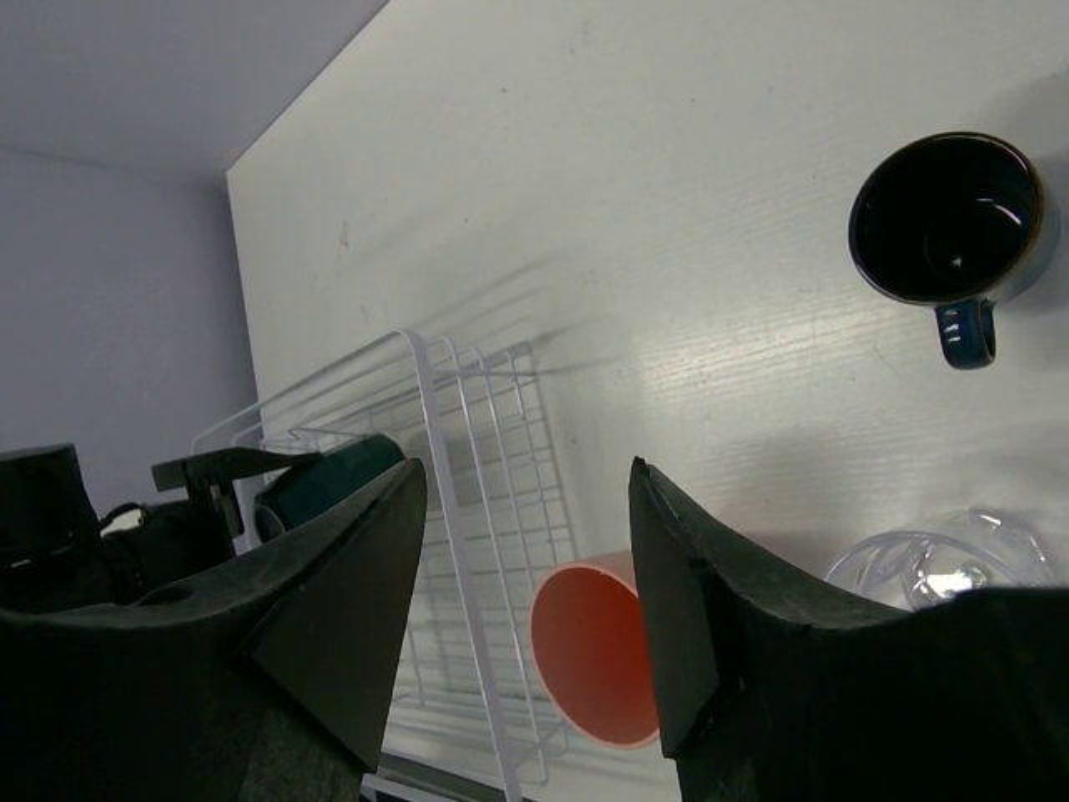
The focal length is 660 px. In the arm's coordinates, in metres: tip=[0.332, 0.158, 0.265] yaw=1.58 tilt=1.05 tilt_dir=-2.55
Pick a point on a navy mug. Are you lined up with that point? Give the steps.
Navy mug: pixel (956, 221)
Spot straight below the gripper: (886, 411)
Gap right in the picture ≈ 0.031 m
Gap up in the picture ≈ 0.090 m
Picture right, in the arm's axes = (cos(yaw), sin(yaw)) = (cos(1.58), sin(1.58)) = (-0.009, 1.000)
Picture up, in the arm's axes = (-sin(yaw), cos(yaw)) = (-1.000, -0.009)
Move = gap right · picture right + gap up · picture up = 0.031 · (-0.009, 1.000) + 0.090 · (-1.000, -0.009) = (-0.090, 0.030) m
New position = tip + move = (0.332, 0.158) + (-0.090, 0.030) = (0.242, 0.188) m
Distance to move = √((-0.090)² + 0.030²) = 0.095 m
Lined up (within 0.02 m)? 0.095 ≥ 0.02, so no
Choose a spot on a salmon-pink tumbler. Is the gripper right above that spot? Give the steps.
Salmon-pink tumbler: pixel (588, 630)
Spot straight below the gripper: (886, 411)
Gap right in the picture ≈ -0.114 m
Gap up in the picture ≈ -0.117 m
Picture right, in the arm's axes = (cos(yaw), sin(yaw)) = (cos(1.58), sin(1.58)) = (-0.009, 1.000)
Picture up, in the arm's axes = (-sin(yaw), cos(yaw)) = (-1.000, -0.009)
Move = gap right · picture right + gap up · picture up = -0.114 · (-0.009, 1.000) + (-0.117) · (-1.000, -0.009) = (0.118, -0.113) m
New position = tip + move = (0.332, 0.158) + (0.118, -0.113) = (0.450, 0.045) m
Distance to move = √(0.118² + (-0.113)²) = 0.163 m
Lined up (within 0.02 m)? 0.163 ≥ 0.02, so no
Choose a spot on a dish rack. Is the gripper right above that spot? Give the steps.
Dish rack: pixel (510, 508)
Spot straight below the gripper: (886, 411)
Gap right in the picture ≈ -0.274 m
Gap up in the picture ≈ -0.093 m
Picture right, in the arm's axes = (cos(yaw), sin(yaw)) = (cos(1.58), sin(1.58)) = (-0.009, 1.000)
Picture up, in the arm's axes = (-sin(yaw), cos(yaw)) = (-1.000, -0.009)
Move = gap right · picture right + gap up · picture up = -0.274 · (-0.009, 1.000) + (-0.093) · (-1.000, -0.009) = (0.095, -0.273) m
New position = tip + move = (0.332, 0.158) + (0.095, -0.273) = (0.427, -0.115) m
Distance to move = √(0.095² + (-0.273)²) = 0.289 m
Lined up (within 0.02 m)? 0.289 ≥ 0.02, so no
